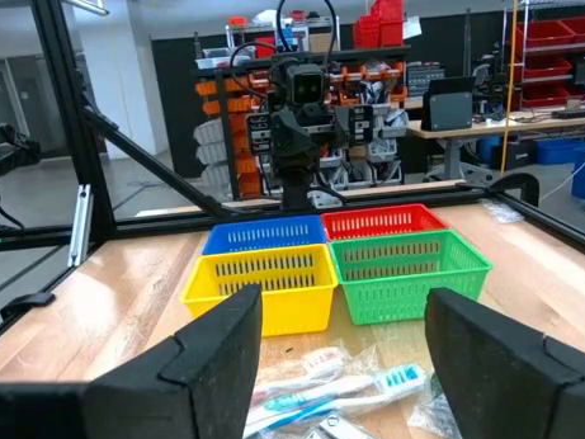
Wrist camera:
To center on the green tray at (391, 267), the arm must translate right.
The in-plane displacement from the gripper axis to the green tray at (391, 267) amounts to 10.0 cm to the right and 16.5 cm down.
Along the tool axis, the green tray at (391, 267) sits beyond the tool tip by 36.5 cm.
